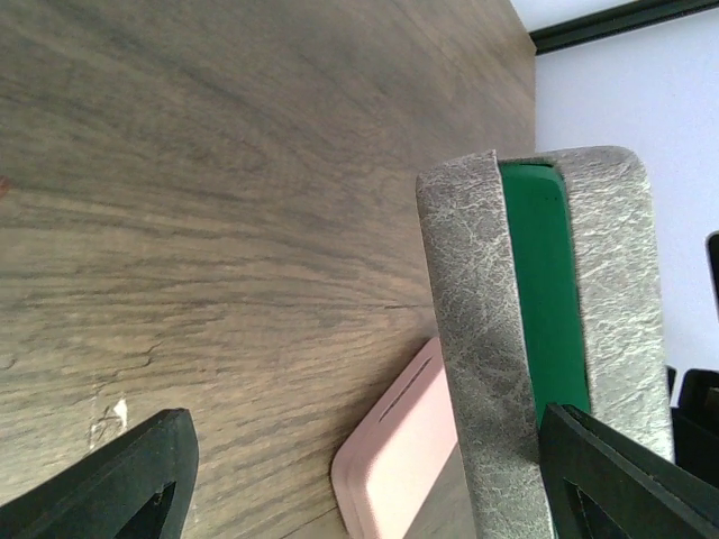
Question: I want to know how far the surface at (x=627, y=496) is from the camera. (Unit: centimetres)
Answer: Roughly 6.4 centimetres from the viewpoint.

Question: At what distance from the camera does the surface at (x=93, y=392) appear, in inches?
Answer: Estimated at 6.2 inches.

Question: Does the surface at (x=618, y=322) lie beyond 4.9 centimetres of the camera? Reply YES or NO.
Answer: YES

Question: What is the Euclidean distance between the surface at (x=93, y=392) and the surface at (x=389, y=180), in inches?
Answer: Best guess: 9.2 inches.

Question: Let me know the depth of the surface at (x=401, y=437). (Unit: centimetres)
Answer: The depth is 27.5 centimetres.

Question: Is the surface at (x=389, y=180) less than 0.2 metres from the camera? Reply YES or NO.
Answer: NO

